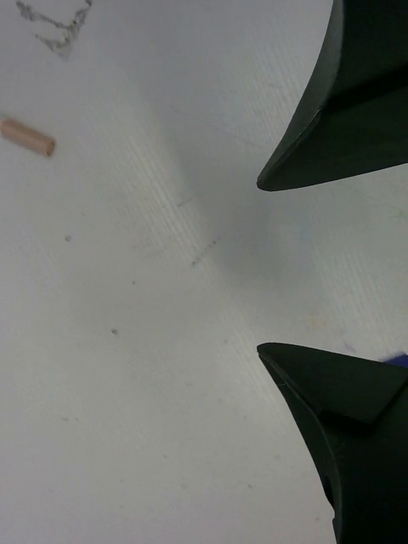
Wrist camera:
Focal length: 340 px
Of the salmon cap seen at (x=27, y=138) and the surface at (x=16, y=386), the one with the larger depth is the surface at (x=16, y=386).
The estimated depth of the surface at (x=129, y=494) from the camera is 276 millimetres.
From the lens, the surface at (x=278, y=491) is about 283 millimetres away.
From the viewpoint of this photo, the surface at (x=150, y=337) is 250 millimetres away.
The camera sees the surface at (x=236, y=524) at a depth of 287 millimetres.
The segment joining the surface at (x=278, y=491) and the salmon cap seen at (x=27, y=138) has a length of 336 millimetres.
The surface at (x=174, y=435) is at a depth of 267 millimetres.
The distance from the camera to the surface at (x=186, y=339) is 252 millimetres.
